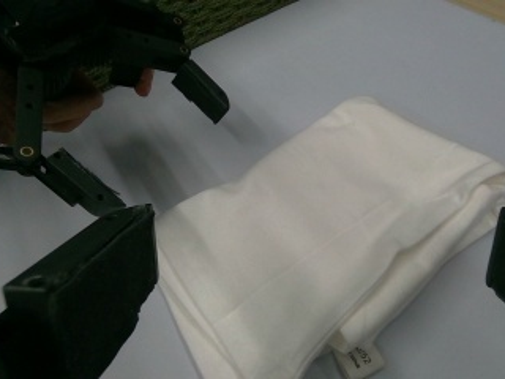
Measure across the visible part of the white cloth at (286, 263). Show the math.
Physical span ≈ 20.7 cm
Edges: (180, 329), (471, 151)
Span in the image = √((471 − 180)² + (329 − 151)²) = 341 px
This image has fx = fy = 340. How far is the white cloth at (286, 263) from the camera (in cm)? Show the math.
Depth = focal length × physical span ÷ span in the image = 340 × 20.7 ÷ 341 = 20.6 cm
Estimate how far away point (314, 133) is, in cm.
24.9
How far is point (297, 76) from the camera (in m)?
0.337
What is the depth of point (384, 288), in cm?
17.4
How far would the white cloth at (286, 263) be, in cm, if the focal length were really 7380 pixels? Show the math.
Depth = focal length × physical span ÷ span in the image = 7380 × 20.7 ÷ 341 = 448.0 cm
